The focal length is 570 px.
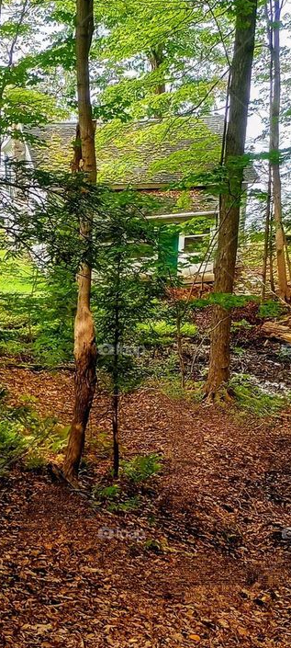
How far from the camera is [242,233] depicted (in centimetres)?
1477

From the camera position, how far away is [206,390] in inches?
399

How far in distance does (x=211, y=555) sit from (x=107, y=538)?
1078mm

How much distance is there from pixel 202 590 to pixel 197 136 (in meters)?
7.84

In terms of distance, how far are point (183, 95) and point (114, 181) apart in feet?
14.3

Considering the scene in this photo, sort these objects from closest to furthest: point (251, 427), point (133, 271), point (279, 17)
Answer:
point (133, 271), point (251, 427), point (279, 17)

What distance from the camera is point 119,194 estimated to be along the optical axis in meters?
5.52

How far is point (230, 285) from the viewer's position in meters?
9.17

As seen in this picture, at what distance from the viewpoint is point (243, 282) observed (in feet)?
43.7

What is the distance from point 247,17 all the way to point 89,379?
611 centimetres

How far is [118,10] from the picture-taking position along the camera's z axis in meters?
9.39

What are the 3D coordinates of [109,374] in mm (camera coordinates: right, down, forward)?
(-442, 603, 6986)

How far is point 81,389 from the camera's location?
650 cm

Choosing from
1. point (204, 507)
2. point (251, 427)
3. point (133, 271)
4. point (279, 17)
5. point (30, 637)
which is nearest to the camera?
point (30, 637)

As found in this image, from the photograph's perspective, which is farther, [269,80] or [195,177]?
[269,80]

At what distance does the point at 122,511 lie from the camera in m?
6.50

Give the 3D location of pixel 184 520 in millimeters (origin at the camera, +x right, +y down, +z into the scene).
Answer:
(435, 2212, 6654)

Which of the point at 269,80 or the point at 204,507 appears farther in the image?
the point at 269,80

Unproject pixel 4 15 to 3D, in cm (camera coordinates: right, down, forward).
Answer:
(-289, -632, 1129)

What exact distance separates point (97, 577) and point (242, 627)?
133 cm

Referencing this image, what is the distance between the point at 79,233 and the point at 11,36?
801cm

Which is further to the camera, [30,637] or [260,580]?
[260,580]

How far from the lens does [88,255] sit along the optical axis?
10.8ft
